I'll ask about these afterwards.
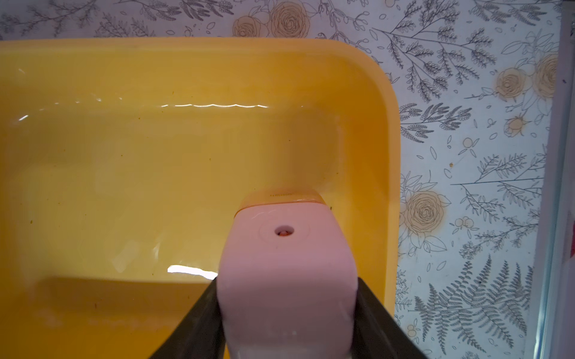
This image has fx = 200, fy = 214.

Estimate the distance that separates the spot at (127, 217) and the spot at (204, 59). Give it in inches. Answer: 6.8
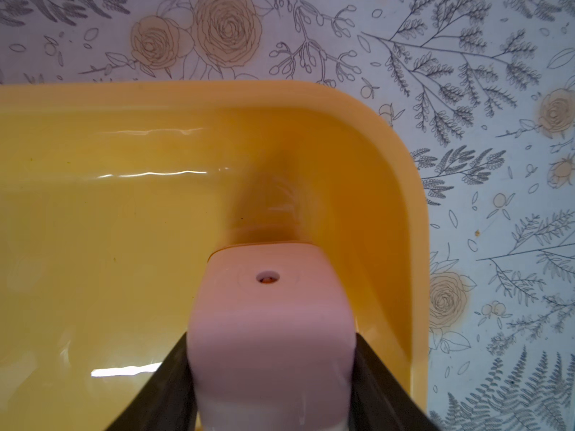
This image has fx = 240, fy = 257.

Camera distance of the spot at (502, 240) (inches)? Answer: 7.4
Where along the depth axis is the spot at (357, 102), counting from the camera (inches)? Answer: 3.2
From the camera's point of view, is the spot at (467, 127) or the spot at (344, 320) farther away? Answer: spot at (467, 127)
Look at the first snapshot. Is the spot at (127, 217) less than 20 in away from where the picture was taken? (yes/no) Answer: yes
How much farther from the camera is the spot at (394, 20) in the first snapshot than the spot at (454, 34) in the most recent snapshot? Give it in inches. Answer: 1.4
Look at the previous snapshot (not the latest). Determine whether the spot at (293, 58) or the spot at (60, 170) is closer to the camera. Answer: spot at (293, 58)
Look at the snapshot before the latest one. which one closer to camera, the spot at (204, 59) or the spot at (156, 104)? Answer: spot at (204, 59)
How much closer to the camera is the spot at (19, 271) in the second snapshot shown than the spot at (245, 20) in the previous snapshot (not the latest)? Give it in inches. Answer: 2.4
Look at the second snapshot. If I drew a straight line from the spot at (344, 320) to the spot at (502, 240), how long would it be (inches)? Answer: 6.9
